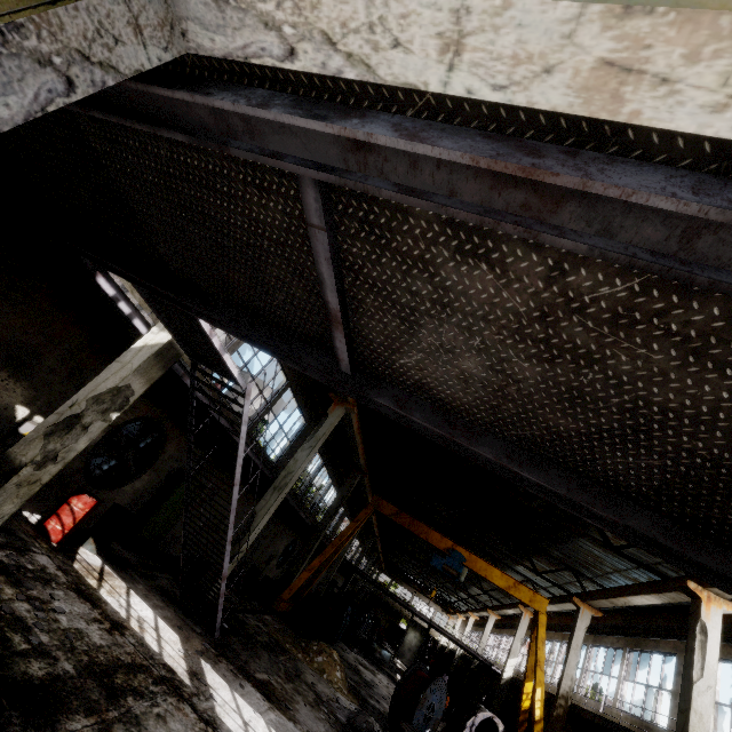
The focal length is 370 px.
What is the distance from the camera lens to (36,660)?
436 cm

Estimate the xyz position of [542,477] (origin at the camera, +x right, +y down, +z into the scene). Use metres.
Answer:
(1.25, 0.79, 2.58)

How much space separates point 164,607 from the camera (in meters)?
8.48

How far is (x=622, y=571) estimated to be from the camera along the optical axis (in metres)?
16.3

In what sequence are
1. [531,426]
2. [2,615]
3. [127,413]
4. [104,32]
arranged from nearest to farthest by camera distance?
[104,32] < [531,426] < [2,615] < [127,413]

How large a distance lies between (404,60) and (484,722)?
49.9 ft

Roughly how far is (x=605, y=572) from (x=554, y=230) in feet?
71.8

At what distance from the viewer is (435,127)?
52.8 inches

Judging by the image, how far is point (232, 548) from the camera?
37.9ft

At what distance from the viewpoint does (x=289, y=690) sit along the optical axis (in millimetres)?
9094

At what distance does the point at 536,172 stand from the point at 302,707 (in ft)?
38.1

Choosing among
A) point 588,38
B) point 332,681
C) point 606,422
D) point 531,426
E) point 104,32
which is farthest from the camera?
point 332,681

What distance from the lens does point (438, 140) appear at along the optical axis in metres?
1.29

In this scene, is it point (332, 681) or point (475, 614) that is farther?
point (475, 614)

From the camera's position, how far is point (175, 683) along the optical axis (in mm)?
5930

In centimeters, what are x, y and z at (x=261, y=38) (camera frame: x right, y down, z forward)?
(-39, -123, 138)

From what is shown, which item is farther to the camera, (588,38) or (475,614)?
(475,614)

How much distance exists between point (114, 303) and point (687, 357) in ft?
22.7

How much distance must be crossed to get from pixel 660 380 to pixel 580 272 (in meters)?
0.66

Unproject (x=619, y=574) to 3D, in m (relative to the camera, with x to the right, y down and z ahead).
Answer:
(11.57, 9.53, 16.72)

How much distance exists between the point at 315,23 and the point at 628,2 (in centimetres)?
93

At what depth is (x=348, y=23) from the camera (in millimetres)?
1185
